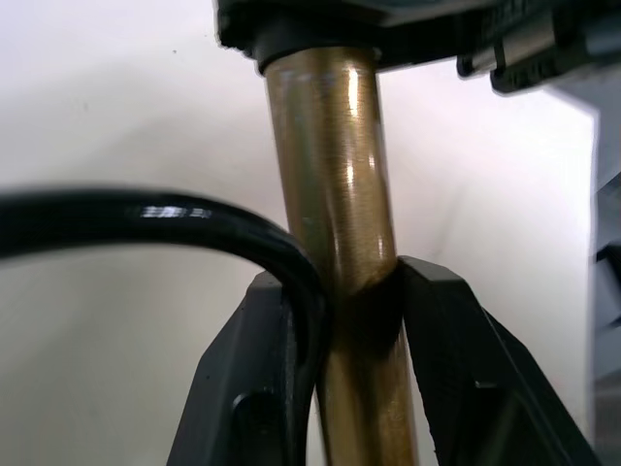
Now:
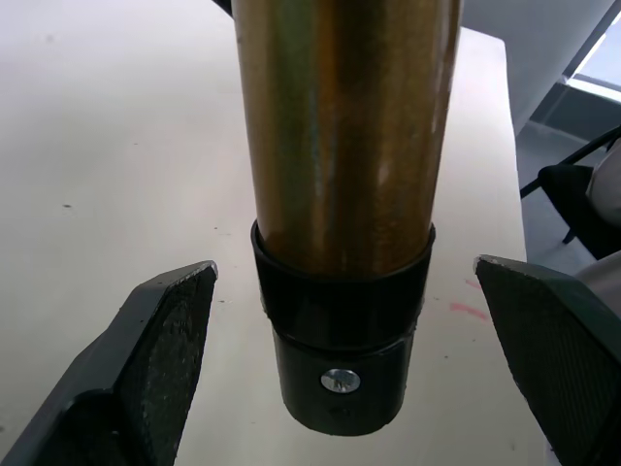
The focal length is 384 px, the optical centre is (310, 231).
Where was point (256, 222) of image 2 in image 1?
moved
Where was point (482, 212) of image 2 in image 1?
[549, 301]
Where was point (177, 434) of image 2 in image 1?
on the gripper
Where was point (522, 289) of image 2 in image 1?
on the gripper
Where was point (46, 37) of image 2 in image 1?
[175, 47]
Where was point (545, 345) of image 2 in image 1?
on the gripper
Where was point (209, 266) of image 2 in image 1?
on the gripper
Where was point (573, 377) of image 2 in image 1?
on the gripper
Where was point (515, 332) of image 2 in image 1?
on the gripper
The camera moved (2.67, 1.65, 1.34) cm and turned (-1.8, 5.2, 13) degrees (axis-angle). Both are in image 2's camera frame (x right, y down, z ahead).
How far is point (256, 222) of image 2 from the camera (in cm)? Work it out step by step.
Match in image 1: it moved, so can't triangulate
Estimated depth: about 7.6 cm
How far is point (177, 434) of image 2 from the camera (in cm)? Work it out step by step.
Match in image 1: it moves with the camera, so can't triangulate
Estimated depth: about 7.2 cm
